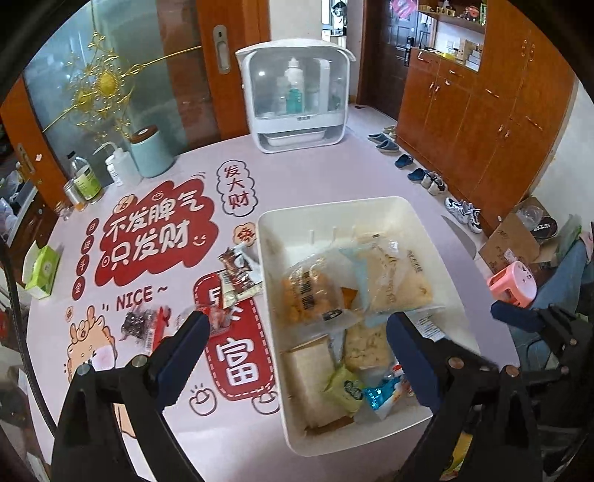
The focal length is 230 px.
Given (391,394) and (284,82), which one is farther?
(284,82)

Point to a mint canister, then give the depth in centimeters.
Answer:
[150,150], 48.9 centimeters

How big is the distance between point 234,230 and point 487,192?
1750 millimetres

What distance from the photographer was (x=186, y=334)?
0.09m

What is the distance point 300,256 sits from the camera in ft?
1.26

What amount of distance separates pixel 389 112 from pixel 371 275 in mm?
3028

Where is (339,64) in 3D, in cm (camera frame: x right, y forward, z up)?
(10.7, 40.6, 44.9)

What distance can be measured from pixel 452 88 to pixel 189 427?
7.095 ft

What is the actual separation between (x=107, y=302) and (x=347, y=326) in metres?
0.45

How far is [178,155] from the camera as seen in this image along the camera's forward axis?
611 millimetres

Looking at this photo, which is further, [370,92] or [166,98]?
[370,92]

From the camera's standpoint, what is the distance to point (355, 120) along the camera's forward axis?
2297 millimetres

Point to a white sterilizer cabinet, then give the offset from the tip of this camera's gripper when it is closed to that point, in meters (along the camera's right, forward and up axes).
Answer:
(297,93), offset (0.006, 0.339, 0.427)

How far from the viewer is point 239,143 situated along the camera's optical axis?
621 mm

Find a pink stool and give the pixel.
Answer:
[514,284]

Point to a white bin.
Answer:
(402, 220)

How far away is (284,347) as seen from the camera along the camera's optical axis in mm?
261

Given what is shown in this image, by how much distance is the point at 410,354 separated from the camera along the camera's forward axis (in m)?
0.08

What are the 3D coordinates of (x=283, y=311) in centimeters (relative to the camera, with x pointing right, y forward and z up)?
(-1.5, 29.2, -7.9)

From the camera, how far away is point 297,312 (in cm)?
28.2

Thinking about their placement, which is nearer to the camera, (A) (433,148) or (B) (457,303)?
(B) (457,303)

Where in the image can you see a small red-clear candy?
(215, 319)

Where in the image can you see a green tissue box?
(43, 269)
